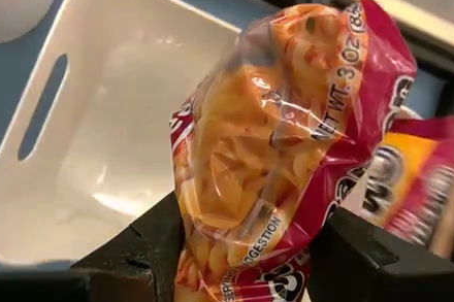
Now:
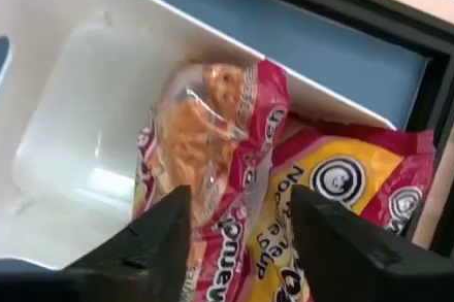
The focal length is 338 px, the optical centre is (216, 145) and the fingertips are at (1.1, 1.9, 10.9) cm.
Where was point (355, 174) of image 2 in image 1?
[395, 160]
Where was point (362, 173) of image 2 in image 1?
[402, 159]
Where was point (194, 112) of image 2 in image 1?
[254, 91]
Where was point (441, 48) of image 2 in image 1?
[453, 70]
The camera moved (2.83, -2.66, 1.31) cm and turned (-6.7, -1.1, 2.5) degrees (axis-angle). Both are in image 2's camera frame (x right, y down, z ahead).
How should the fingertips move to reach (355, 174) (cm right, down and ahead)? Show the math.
In image 1: (395, 160)
Lens distortion: small
Corrected for the turn = (395, 160) rotated by (6.7, 1.1, -2.5) degrees = (404, 112)
Disparity in y = 112 - 174 = -62 px
Pixels from centre = 112 - 145 = -33 px
Depth = (focal length * move down - pixels from centre * move ahead) / disparity = (338 * (-2.66) - (-33) * 1.31) / (-62) = (-899.08 - (-43.23)) / (-62) = -855.85 / (-62) = 13.8 cm
Right of the camera = (x - centre x) * depth / focal length = (355 - 216) * 13.8 / 338 = 5.7 cm
Down from the camera = (y - centre y) * depth / focal length = (174 - 145) * 13.8 / 338 = 1.2 cm
Offset = (right, down, depth) - fingertips = (5.7, 1.2, 13.8) - (1.1, 1.9, 10.9) = (4.6, -0.7, 2.9) cm
If I closed now, would that point be between the fingertips? no
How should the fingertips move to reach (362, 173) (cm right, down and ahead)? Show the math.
In image 1: (402, 159)
Lens distortion: small
Corrected for the turn = (402, 159) rotated by (6.7, 1.1, -2.5) degrees = (411, 111)
Disparity in y = 111 - 173 = -62 px
Pixels from centre = 111 - 145 = -34 px
Depth = (focal length * move down - pixels from centre * move ahead) / disparity = (338 * (-2.66) - (-34) * 1.31) / (-62) = (-899.08 - (-44.54)) / (-62) = -854.54 / (-62) = 13.8 cm
Right of the camera = (x - centre x) * depth / focal length = (362 - 216) * 13.8 / 338 = 6.0 cm
Down from the camera = (y - centre y) * depth / focal length = (173 - 145) * 13.8 / 338 = 1.1 cm
Offset = (right, down, depth) - fingertips = (6.0, 1.1, 13.8) - (1.1, 1.9, 10.9) = (4.9, -0.8, 2.9) cm
If I closed now, would that point be between the fingertips? no
